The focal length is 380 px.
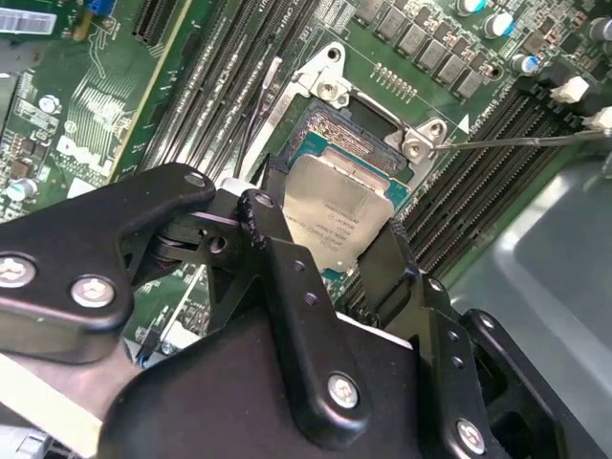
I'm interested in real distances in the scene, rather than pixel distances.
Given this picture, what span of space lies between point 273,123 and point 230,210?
0.07m

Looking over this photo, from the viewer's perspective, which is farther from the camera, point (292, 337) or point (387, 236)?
point (387, 236)

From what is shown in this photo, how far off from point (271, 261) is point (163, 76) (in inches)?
3.58

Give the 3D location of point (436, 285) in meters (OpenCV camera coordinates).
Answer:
(0.043, 0.019, 0.125)

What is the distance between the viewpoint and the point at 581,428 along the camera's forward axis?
0.289 ft

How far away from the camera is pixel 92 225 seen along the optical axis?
7.4 centimetres

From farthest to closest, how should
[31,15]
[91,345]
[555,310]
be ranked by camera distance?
[555,310]
[31,15]
[91,345]

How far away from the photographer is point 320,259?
0.513 feet

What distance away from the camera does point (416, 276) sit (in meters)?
0.13

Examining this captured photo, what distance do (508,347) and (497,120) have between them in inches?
4.08

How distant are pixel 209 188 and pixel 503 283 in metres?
0.15

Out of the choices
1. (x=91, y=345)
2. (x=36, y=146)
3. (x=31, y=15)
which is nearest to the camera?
(x=91, y=345)

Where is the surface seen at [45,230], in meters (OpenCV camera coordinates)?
(-0.046, 0.001, 0.067)

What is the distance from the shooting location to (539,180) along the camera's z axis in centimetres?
18.1

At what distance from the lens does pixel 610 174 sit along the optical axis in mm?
157

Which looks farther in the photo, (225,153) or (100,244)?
(225,153)

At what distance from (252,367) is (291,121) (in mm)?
123

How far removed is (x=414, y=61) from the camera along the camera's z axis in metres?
0.16

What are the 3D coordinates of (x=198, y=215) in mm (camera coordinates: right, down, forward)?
(-28, -3, 102)

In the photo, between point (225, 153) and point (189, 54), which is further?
point (225, 153)

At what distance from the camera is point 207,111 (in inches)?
6.47

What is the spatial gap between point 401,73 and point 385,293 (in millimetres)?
94

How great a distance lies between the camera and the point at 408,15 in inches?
5.93
